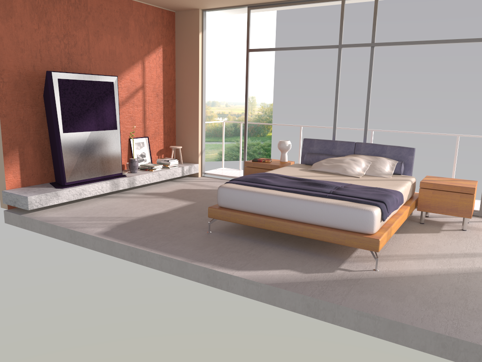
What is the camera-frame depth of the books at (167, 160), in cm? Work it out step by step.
Opposite edges: (156, 160), (177, 159)
Actual size across the view ≈ 38.8 cm
Size in pixels = √((177 - 156)² + (160 - 159)²) = 21 px
Focal length ≈ 420 px
Distance from the camera = focal length × actual size / size in pixels = 420 × 38.8 / 21 = 776.0 cm
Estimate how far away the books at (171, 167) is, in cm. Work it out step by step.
Opposite edges: (162, 167), (178, 167)
Actual size across the view ≈ 29.7 cm
Size in pixels = 178 - 162 = 16 px
Distance from the camera = focal length × actual size / size in pixels = 420 × 29.7 / 16 = 779.6 cm
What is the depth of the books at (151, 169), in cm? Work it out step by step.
Opposite edges: (139, 168), (159, 170)
Actual size across the view ≈ 36.7 cm
Size in pixels = √((159 - 139)² + (170 - 168)²) = 20 px
Distance from the camera = focal length × actual size / size in pixels = 420 × 36.7 / 20 = 770.7 cm
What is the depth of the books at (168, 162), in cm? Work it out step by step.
Opposite edges: (156, 161), (178, 161)
Actual size across the view ≈ 40.5 cm
Size in pixels = 178 - 156 = 22 px
Distance from the camera = focal length × actual size / size in pixels = 420 × 40.5 / 22 = 773.2 cm
